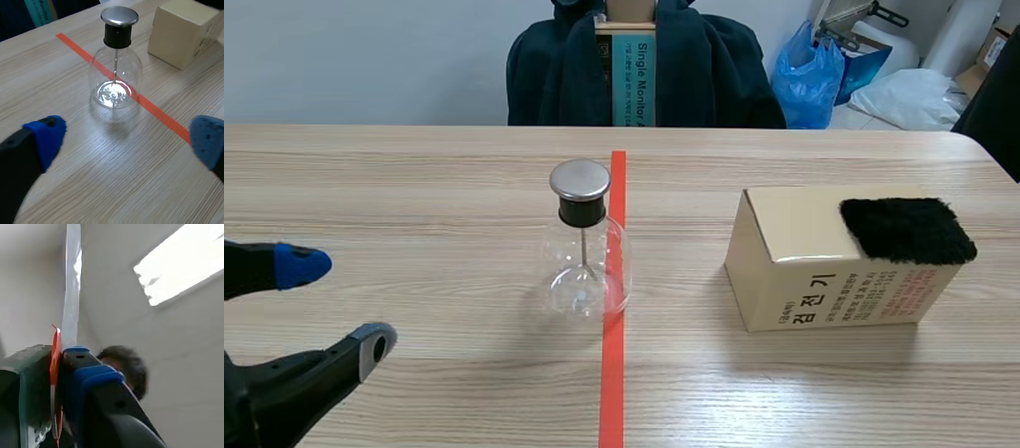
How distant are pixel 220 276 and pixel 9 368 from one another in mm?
1696

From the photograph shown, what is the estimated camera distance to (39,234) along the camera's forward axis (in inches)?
92.84

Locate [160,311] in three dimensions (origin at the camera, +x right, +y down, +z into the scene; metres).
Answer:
(0.266, -0.136, 2.082)

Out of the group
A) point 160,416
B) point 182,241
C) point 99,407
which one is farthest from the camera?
point 160,416

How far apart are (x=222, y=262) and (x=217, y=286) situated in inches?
4.42

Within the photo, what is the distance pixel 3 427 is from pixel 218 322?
1.77 m

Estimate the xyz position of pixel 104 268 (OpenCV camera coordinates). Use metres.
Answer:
(-0.051, -0.429, 2.394)

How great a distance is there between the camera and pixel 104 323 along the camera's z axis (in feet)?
8.48

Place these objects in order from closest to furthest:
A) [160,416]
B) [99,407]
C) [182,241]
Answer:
[99,407] < [182,241] < [160,416]

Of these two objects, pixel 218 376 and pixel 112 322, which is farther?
pixel 112 322

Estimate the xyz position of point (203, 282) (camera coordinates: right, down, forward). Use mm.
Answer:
(426, -249, 1775)

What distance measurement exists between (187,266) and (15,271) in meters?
1.30

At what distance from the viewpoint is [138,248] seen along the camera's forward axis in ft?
6.82

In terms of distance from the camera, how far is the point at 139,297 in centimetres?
219.5

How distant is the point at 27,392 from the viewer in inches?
4.00

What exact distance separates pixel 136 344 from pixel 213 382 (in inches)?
23.39

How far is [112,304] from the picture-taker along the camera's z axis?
96.11 inches

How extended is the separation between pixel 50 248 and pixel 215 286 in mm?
1358

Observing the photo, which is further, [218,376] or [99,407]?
[218,376]

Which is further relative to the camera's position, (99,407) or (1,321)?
(1,321)

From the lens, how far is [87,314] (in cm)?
273.1

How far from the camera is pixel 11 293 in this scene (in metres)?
2.57

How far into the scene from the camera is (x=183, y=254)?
1830mm
